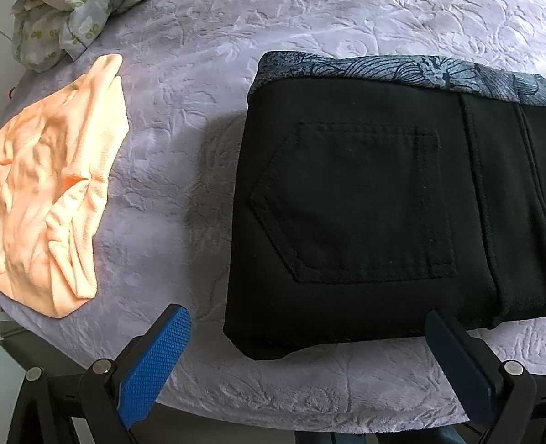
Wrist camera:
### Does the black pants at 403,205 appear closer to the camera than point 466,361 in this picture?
No

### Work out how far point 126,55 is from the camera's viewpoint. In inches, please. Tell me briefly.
12.1 inches from the camera.

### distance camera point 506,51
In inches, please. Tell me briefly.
Roughly 7.7 inches.

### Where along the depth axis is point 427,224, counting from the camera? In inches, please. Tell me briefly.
5.6 inches.

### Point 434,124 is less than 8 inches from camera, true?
Yes

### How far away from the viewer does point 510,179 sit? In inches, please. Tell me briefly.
Close to 5.4 inches.

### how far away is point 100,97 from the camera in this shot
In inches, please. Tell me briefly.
I'd estimate 10.4 inches.

